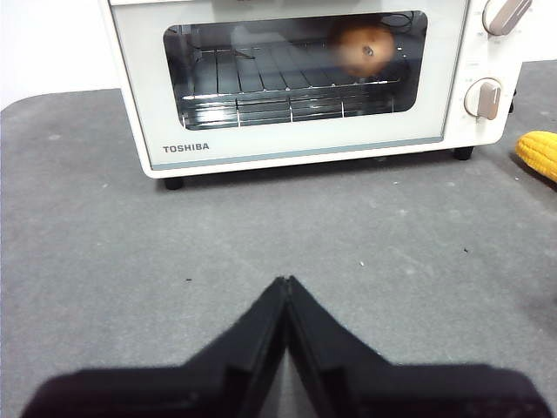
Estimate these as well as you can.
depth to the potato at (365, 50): 34.6 centimeters
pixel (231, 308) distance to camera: 27.2 centimeters
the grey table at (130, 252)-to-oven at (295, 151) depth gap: 6.1 centimeters
